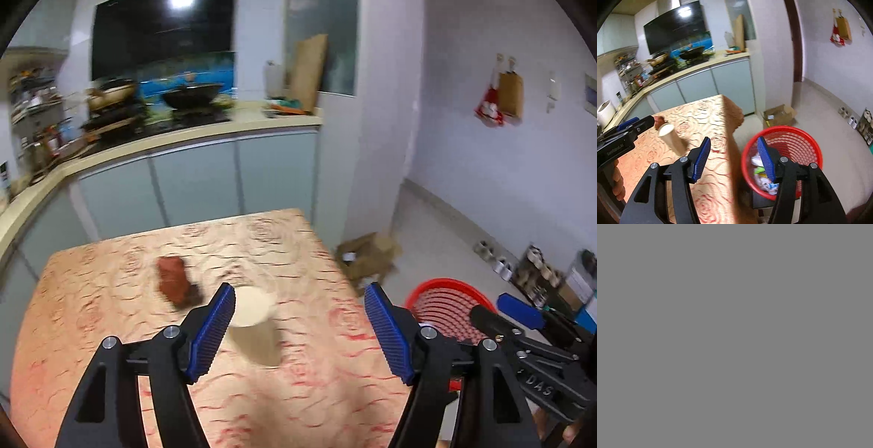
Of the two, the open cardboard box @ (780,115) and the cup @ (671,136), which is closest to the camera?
The cup.
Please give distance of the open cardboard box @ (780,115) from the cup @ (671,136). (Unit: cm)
94.1 centimeters.
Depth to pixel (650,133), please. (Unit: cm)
37.5 centimeters.
